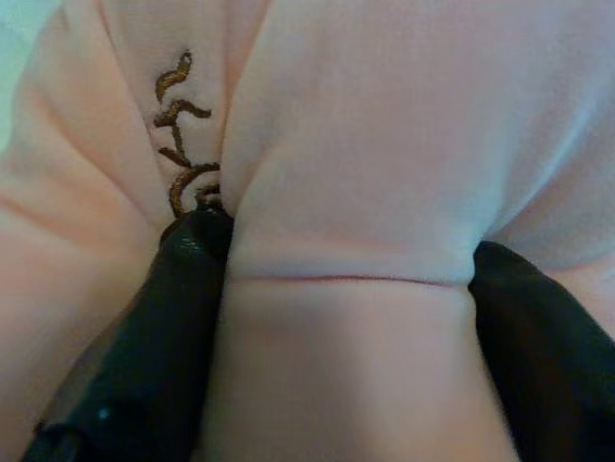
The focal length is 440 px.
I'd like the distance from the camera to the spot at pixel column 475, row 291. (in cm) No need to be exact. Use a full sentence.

The distance from the camera to the spot at pixel column 475, row 291 is 7 centimeters.

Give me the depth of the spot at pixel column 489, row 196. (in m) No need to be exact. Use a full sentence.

The distance between the lens and the spot at pixel column 489, row 196 is 0.07 meters.

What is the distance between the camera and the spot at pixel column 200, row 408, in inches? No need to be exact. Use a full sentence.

Along the camera's viewing axis, the spot at pixel column 200, row 408 is 3 inches out.

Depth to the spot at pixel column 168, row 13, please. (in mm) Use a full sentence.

Along the camera's viewing axis, the spot at pixel column 168, row 13 is 78 millimeters out.

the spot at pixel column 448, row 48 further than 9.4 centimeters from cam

no

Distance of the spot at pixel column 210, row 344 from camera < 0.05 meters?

no

